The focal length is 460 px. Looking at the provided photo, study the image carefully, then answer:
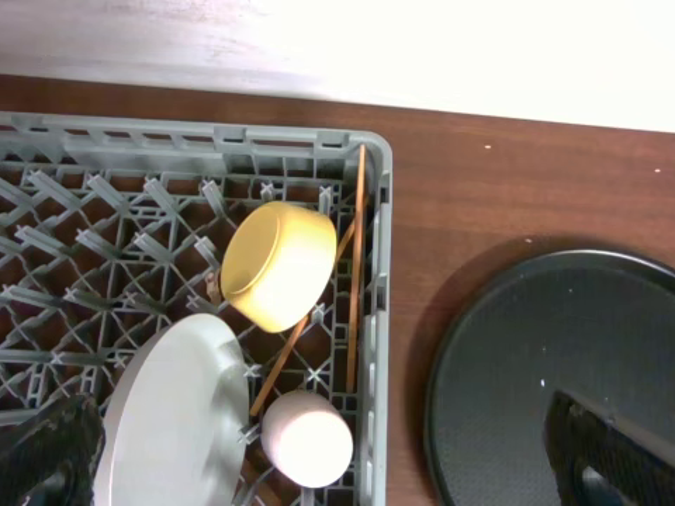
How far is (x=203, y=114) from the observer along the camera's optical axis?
535 mm

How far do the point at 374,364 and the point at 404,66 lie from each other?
1.013ft

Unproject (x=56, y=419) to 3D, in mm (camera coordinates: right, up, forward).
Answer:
(-50, -30, 79)

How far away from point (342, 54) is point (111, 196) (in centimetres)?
28.2

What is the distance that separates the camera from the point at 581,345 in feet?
1.578

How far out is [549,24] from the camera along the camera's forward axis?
41.4 centimetres

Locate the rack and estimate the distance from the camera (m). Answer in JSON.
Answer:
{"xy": [18, 211], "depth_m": 0.473}

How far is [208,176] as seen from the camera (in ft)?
1.634

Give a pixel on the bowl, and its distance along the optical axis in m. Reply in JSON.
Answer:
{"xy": [277, 263], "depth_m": 0.362}

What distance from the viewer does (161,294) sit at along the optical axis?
1.537 ft

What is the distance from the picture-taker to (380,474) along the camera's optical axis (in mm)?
351

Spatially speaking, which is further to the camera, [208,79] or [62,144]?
[208,79]

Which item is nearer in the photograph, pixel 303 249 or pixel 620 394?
pixel 303 249

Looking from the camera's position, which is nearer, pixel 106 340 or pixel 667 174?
pixel 106 340

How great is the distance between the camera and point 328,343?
1.534 ft

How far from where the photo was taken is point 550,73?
477mm

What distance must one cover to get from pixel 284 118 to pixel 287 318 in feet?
0.880

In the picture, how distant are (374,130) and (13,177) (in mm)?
406

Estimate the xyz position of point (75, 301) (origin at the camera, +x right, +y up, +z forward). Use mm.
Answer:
(-252, -47, 431)
